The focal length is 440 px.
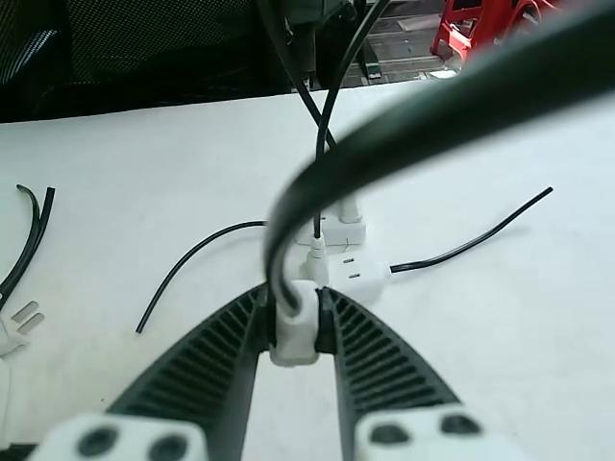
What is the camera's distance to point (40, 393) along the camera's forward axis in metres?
0.252

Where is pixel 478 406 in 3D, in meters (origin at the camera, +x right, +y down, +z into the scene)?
(0.093, 0.096, 0.231)

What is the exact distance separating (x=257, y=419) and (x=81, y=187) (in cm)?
23.8

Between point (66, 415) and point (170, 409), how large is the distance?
0.677ft

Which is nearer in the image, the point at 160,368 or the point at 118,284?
the point at 160,368

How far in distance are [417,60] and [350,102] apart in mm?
994

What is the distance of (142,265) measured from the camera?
11.91 inches

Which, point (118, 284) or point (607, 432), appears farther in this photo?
point (118, 284)

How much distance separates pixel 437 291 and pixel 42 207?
0.302 metres

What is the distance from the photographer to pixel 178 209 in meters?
0.333

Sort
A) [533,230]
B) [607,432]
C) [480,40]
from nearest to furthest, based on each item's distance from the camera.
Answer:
[607,432] < [533,230] < [480,40]

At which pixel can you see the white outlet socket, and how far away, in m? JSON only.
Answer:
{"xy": [350, 272], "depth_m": 0.276}

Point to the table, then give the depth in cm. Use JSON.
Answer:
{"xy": [145, 153], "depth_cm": 37.7}

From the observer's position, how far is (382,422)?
0.076 metres

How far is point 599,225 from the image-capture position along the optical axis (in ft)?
0.989

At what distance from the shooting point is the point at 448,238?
0.989 feet

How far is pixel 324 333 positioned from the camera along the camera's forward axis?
122 millimetres

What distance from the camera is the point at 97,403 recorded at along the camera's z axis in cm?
24.6

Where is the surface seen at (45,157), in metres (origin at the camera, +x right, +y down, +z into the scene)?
(-0.223, -0.058, 0.381)
